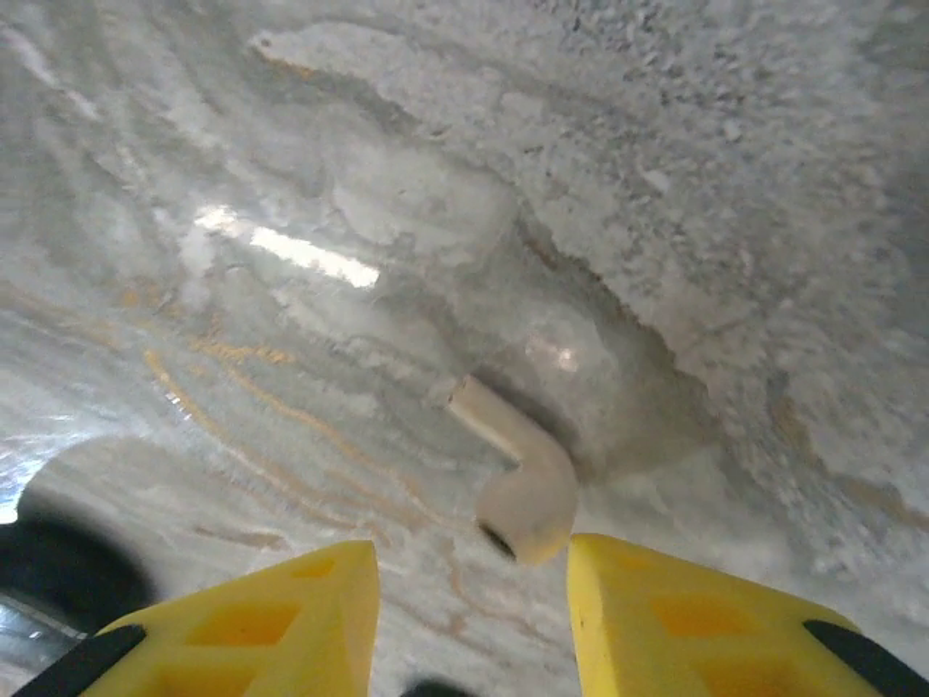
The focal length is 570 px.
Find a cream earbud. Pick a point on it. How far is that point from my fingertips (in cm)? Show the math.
Where the fingertips would meet: at (472, 563), depth ≈ 9.3 cm
Cream earbud: at (523, 487), depth ≈ 8.9 cm
Ahead = object depth - fingertip depth = 8.9 - 9.3 = -0.4 cm
Right of the fingertips ≈ 0.8 cm
Down from the fingertips ≈ -1.4 cm
Total distance = sqrt(ahead^2 + right^2 + down^2) = sqrt((-0.4)^2 + 0.8^2 + (-1.4)^2) = 1.7 cm
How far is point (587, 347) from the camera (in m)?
0.08
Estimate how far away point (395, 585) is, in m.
0.13
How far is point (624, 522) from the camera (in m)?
0.10
